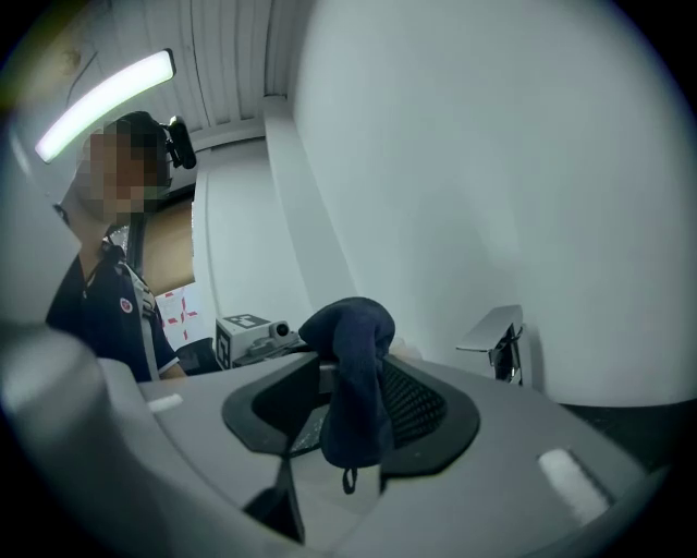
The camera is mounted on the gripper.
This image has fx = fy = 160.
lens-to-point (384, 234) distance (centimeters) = 41
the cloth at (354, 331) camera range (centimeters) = 10
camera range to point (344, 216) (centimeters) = 59
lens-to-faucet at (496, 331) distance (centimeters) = 13
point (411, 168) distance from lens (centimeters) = 28
